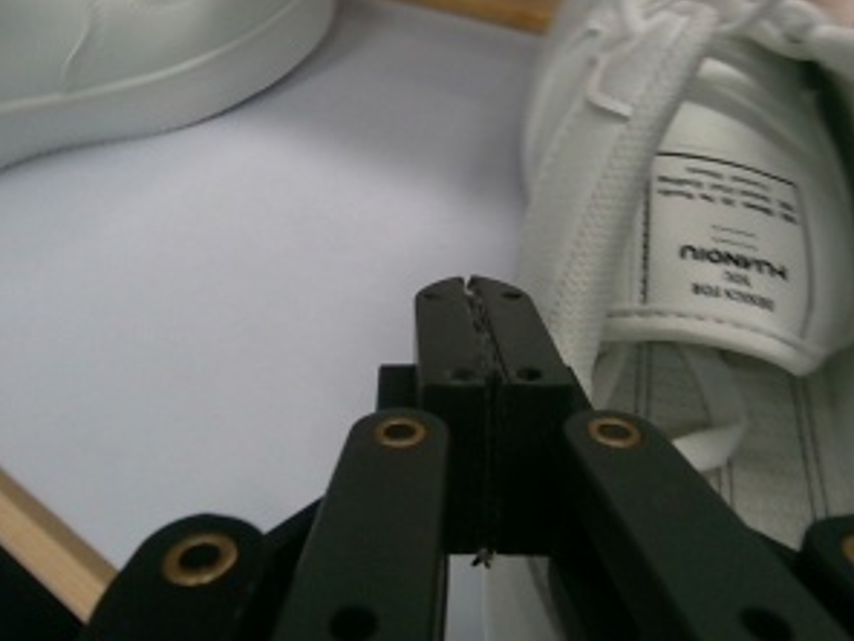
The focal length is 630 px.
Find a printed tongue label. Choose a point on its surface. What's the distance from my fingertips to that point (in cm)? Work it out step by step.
Where the fingertips would meet: pixel (463, 342), depth ≈ 11.2 cm
Printed tongue label: pixel (728, 249), depth ≈ 15.0 cm
Ahead = object depth − fingertip depth = 15.0 − 11.2 = 3.8 cm
Right of the fingertips ≈ 6.7 cm
Down from the fingertips ≈ -1.9 cm
Total distance = √(ahead² + right² + down²) = √(3.8² + 6.7² + (-1.9)²) = 7.9 cm
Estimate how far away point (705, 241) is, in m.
0.151
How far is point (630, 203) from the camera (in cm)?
12.4
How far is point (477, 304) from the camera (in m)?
0.114
